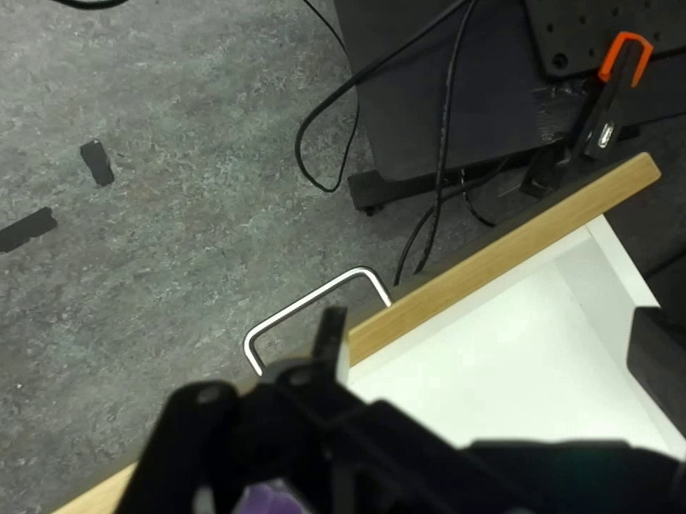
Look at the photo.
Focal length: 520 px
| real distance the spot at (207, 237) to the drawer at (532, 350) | 84.9 centimetres |
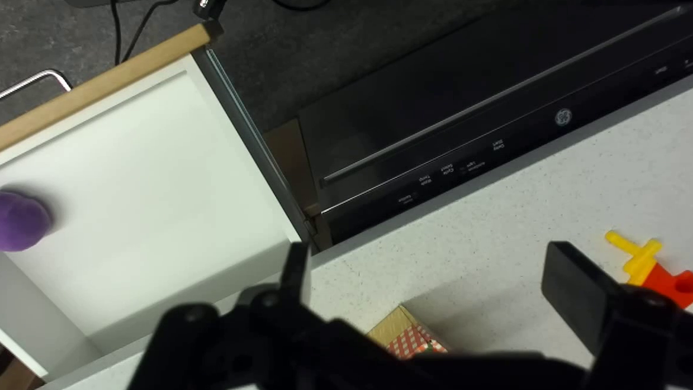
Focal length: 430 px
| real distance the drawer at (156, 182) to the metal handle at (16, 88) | 17.6 centimetres |
